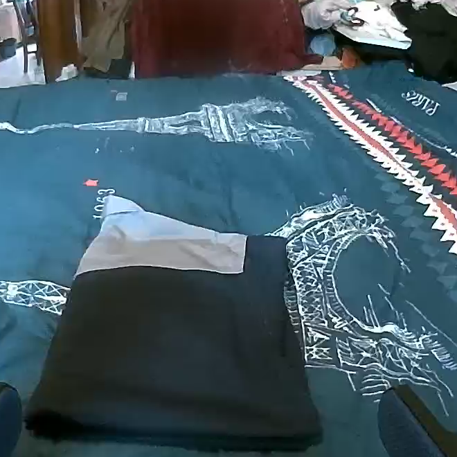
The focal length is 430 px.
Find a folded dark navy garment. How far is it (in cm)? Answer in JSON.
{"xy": [178, 350], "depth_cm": 43.1}
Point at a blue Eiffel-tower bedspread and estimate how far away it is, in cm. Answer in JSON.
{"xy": [135, 164], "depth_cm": 77.9}
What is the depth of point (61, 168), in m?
0.761
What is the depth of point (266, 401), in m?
0.386
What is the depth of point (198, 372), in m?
0.408
